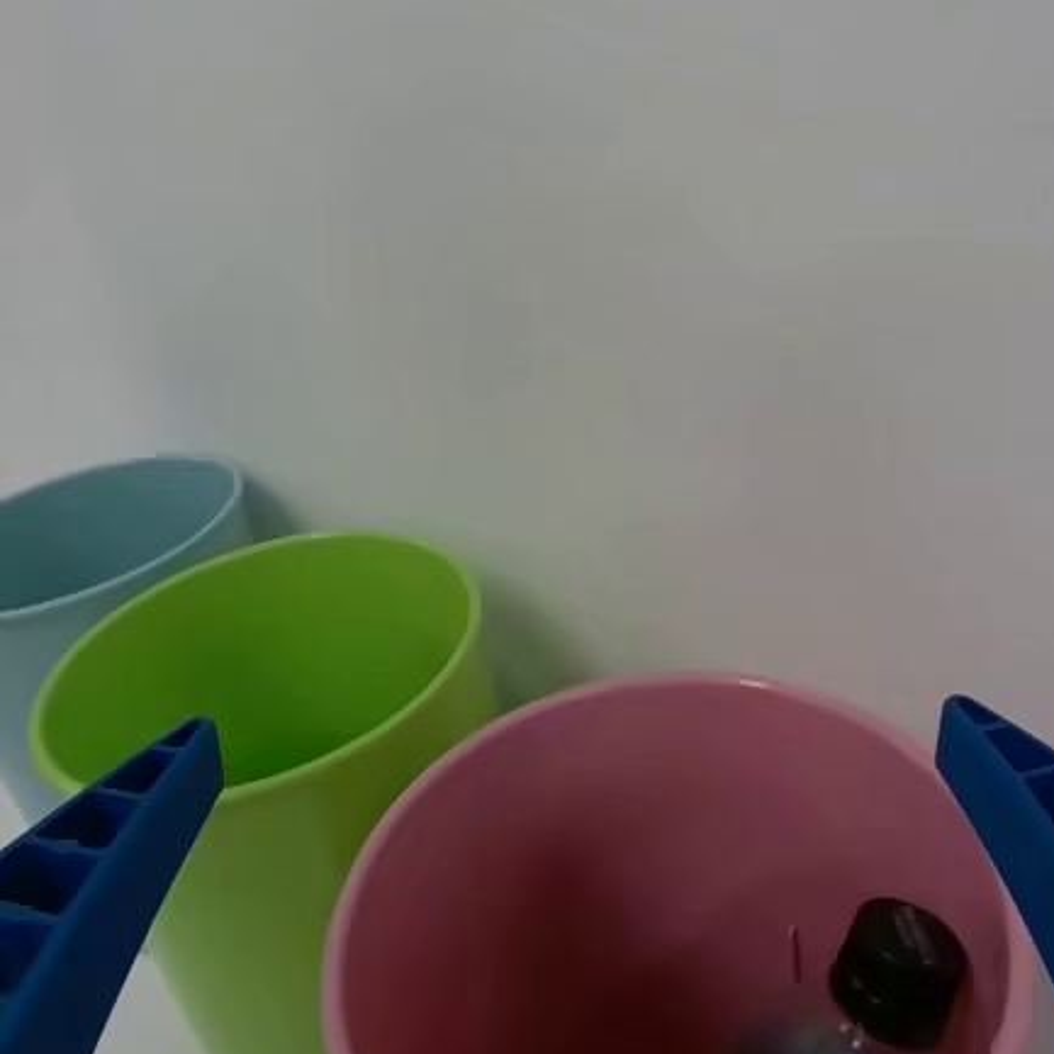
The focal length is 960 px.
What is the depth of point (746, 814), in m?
0.307
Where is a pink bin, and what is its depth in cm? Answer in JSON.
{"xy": [561, 935], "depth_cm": 31.9}
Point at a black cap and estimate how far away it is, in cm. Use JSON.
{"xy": [899, 974], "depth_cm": 25.7}
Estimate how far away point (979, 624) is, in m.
0.289
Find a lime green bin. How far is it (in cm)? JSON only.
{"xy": [317, 687], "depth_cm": 44.9}
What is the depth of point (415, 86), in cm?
34.1
